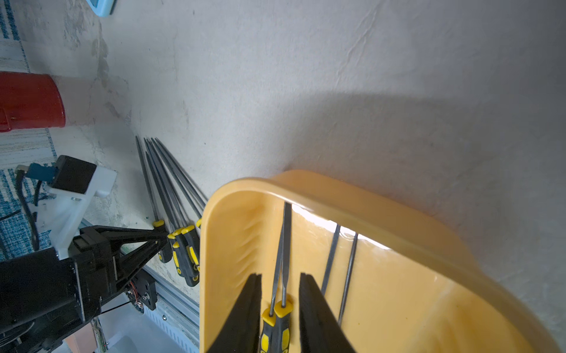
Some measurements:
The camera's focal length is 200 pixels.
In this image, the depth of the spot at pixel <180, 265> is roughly 10.5 inches.
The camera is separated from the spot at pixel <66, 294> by 7.4 inches.
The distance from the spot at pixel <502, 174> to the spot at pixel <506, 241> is 1.4 inches.
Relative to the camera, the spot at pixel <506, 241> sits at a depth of 4.2 inches.
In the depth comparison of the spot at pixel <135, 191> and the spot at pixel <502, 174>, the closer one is the spot at pixel <502, 174>.
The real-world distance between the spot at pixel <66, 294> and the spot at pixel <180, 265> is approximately 4.1 inches.
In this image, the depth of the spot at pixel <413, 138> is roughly 4.6 inches.
